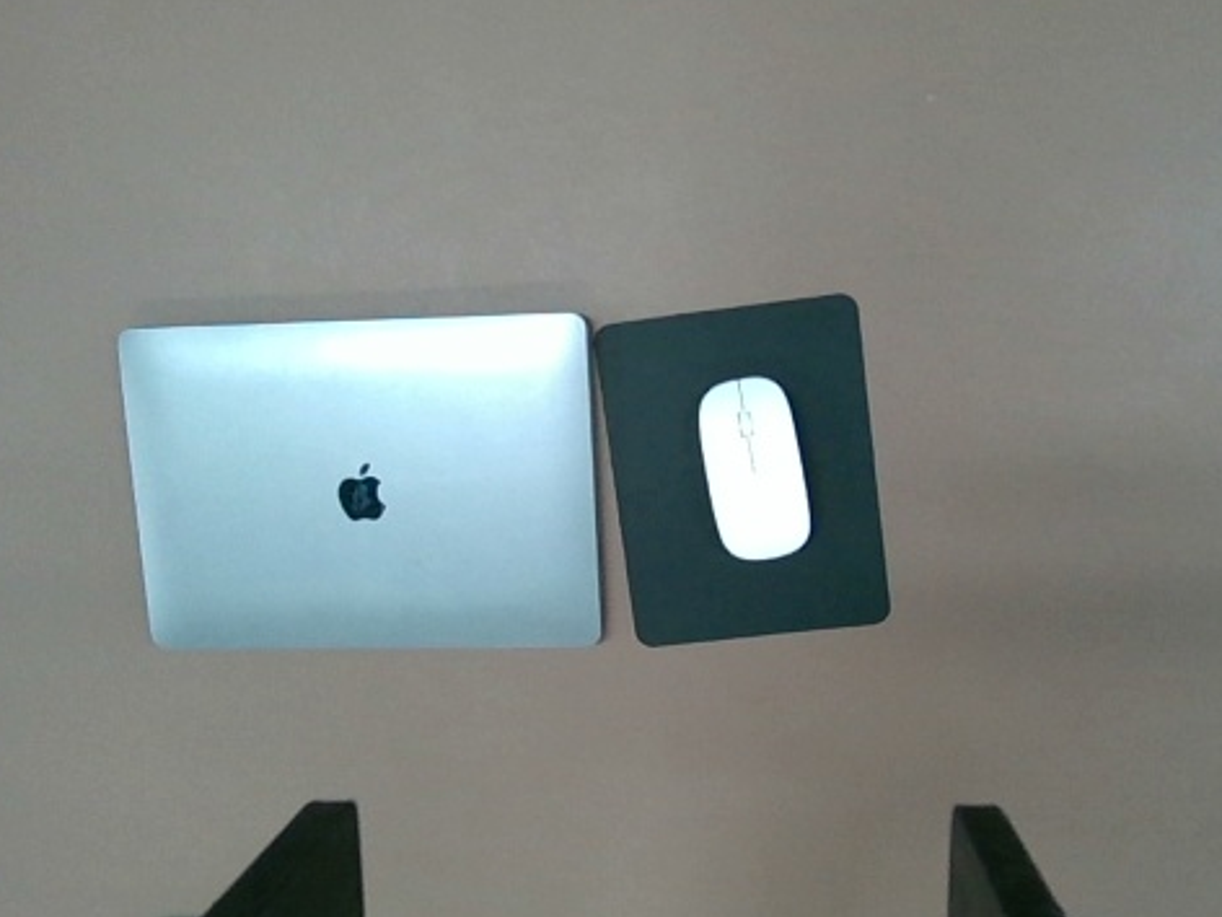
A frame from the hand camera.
Question: Pushing the mouse in a straight line until it touches the laptop: which way does the mouse travel in the camera's view, left or right?
Answer: Left.

Question: If you packed items into a bag while scanning the picture left to right, would the laptop go in after the mouse?
Answer: No.

Question: A case fits the laptop snugly. Would there be room to spare if the mouse were put in it instead?
Answer: Yes.

Question: If a label said the mouse is shorter than the laptop, would the label be inaccurate?
Answer: No.

